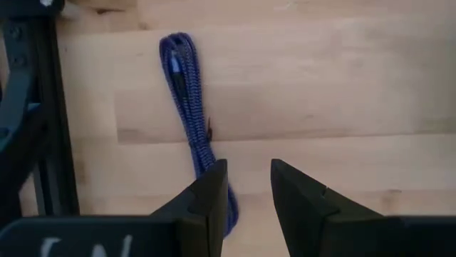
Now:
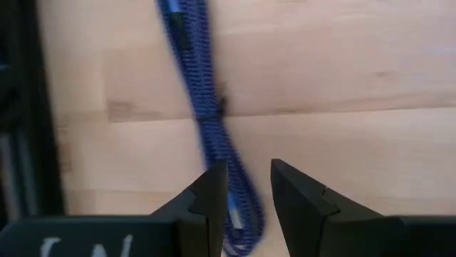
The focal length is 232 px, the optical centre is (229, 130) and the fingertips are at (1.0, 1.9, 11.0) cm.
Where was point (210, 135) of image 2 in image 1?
[200, 153]
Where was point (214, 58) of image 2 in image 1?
[202, 100]
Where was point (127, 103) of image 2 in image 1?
[134, 130]
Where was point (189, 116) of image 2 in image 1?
[183, 140]
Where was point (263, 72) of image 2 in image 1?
[237, 112]
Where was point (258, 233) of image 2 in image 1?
[233, 220]
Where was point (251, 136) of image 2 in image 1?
[229, 154]
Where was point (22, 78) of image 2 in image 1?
[50, 112]
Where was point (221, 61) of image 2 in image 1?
[208, 103]
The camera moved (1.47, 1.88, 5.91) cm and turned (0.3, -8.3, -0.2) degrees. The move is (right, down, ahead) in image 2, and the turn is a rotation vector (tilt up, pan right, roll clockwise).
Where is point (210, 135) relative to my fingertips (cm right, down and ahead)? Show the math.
In image 1: (200, 153)
Lens distortion: small
Corrected for the turn = (200, 153) rotated by (-0.3, 8.3, 0.2) degrees = (234, 154)
Parallax in x = 234 - 210 = 24 px
Pixels from centre = 234 - 229 = 5 px
Depth = (focal length × move right - pixels from centre × move ahead) / parallax = (232 × 1.47 - 5 × 5.91) / 24 = (341.04 - 29.55) / 24 = 311.49 / 24 = 13.0 cm
Right of the camera = (x - centre x) × depth / focal length = (210 - 229) × 13.0 / 232 = -1.1 cm
Down from the camera = (y - centre y) × depth / focal length = (135 - 130) × 13.0 / 232 = 0.3 cm
Offset = (right, down, depth) - fingertips = (-1.1, 0.3, 13.0) - (1.0, 1.9, 11.0) = (-2.1, -1.6, 2.0) cm
If I closed now, would that point be between the fingertips? no
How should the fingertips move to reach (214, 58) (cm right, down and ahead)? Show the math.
In image 1: (202, 100)
Lens distortion: small
Corrected for the turn = (202, 100) rotated by (-0.3, 8.3, 0.2) degrees = (236, 101)
Parallax in y = 101 - 58 = 43 px
Pixels from centre = 101 - 130 = -29 px
Depth = (focal length × move down - pixels from centre × move ahead) / parallax = (232 × 1.88 - (-29) × 5.91) / 43 = (436.16 - (-171.39)) / 43 = 607.55 / 43 = 14.1 cm
Right of the camera = (x - centre x) × depth / focal length = (214 - 229) × 14.1 / 232 = -0.9 cm
Down from the camera = (y - centre y) × depth / focal length = (58 - 130) × 14.1 / 232 = -4.4 cm
Offset = (right, down, depth) - fingertips = (-0.9, -4.4, 14.1) - (1.0, 1.9, 11.0) = (-1.9, -6.3, 3.1) cm
If I closed now, would that point be between the fingertips? no
